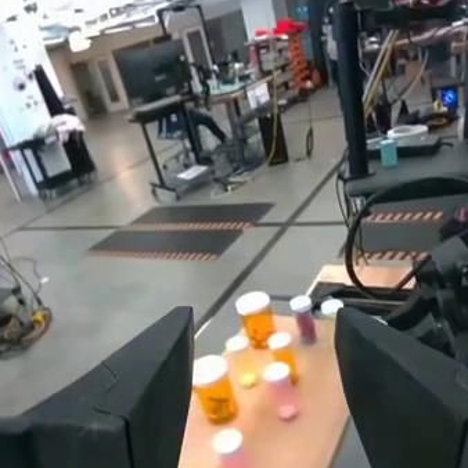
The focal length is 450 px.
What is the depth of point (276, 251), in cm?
307.0
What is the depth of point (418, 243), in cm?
249.8
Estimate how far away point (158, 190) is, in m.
5.05
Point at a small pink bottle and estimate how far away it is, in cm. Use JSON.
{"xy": [229, 438], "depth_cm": 40.5}
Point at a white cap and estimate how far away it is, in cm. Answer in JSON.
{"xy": [254, 301], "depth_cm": 59.7}
